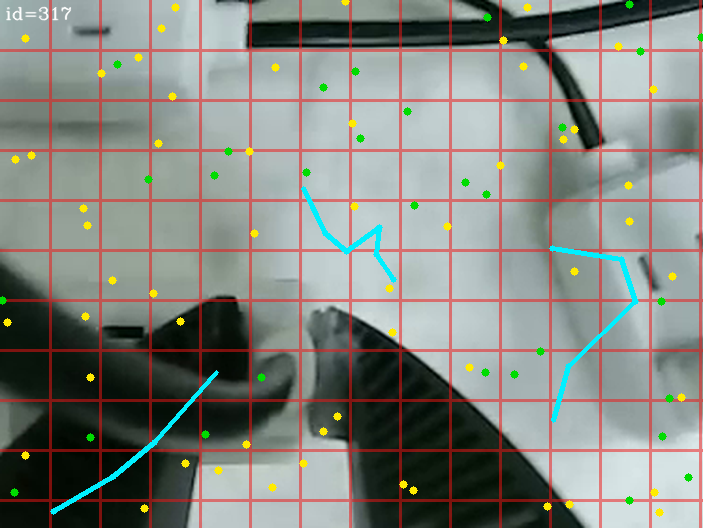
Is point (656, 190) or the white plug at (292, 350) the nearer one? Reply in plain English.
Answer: The nearer one is the white plug at (292, 350).
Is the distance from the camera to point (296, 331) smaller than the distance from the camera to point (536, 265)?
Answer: Yes.
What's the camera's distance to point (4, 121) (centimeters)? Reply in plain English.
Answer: Roughly 15.4cm from the viewpoint.
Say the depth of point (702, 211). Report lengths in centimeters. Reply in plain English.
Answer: Roughly 15.7cm from the viewpoint.
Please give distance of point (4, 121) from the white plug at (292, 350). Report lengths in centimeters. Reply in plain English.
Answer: Roughly 7.4cm in a straight line.
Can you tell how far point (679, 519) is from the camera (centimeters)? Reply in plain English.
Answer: Depth: 17.0cm.
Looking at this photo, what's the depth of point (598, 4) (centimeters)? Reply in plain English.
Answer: Estimated at 16.6cm.
